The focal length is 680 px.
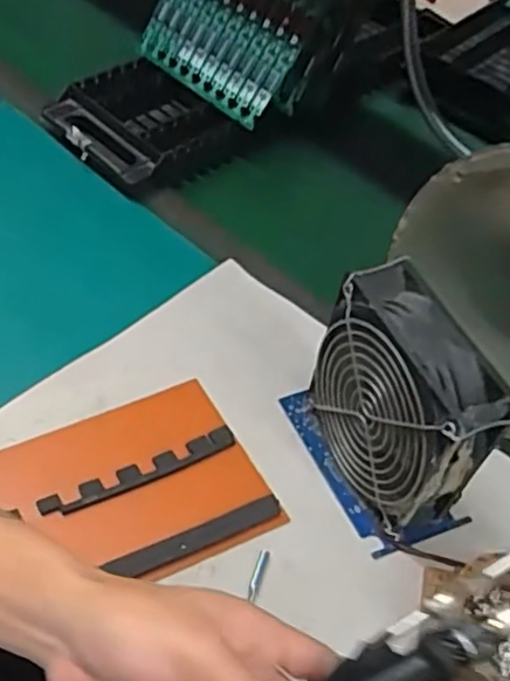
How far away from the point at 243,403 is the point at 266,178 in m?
0.273

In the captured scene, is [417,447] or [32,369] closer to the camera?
[417,447]

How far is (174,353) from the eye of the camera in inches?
20.17

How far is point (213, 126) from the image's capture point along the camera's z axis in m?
0.664

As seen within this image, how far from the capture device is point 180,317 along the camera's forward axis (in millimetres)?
538

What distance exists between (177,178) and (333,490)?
342mm

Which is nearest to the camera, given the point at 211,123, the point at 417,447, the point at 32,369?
the point at 417,447

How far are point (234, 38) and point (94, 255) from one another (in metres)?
0.241

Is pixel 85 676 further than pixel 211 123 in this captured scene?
No

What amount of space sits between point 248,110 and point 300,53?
0.203ft

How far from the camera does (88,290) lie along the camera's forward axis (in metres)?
0.553

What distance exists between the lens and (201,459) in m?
0.452

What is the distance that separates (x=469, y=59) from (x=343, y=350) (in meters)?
0.525

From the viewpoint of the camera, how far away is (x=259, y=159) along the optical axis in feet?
2.280

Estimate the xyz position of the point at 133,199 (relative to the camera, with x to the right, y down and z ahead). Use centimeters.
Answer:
(-10.9, -11.4, 63.1)

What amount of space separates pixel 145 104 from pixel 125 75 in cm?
3.4

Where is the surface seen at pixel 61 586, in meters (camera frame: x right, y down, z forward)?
(-0.082, 0.104, 0.265)

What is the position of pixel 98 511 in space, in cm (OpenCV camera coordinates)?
(-10.0, 11.0, 41.4)

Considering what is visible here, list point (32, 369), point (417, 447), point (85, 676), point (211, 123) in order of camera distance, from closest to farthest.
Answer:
point (85, 676), point (417, 447), point (32, 369), point (211, 123)

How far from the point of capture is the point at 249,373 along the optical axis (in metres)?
0.511

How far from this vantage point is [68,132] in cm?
65.9

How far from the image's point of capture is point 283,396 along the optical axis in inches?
19.66
